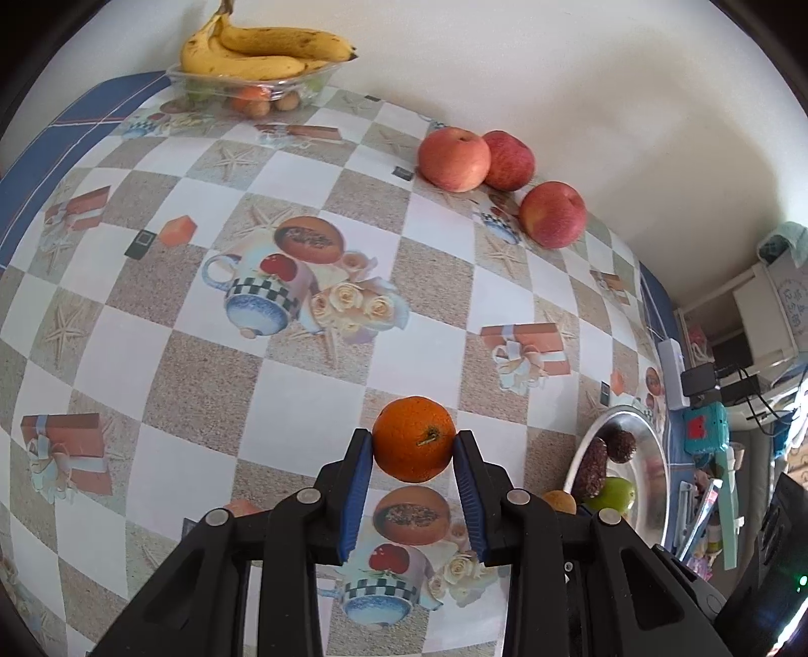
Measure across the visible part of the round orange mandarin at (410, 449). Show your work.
Actual span ≈ 3.5 cm
Endpoints: (404, 481), (421, 396)
Span in pixels = sqrt((421 - 404)^2 + (481 - 396)^2) = 87 px
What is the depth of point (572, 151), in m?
0.321
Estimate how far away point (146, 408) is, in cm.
12.7
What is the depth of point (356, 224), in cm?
21.4
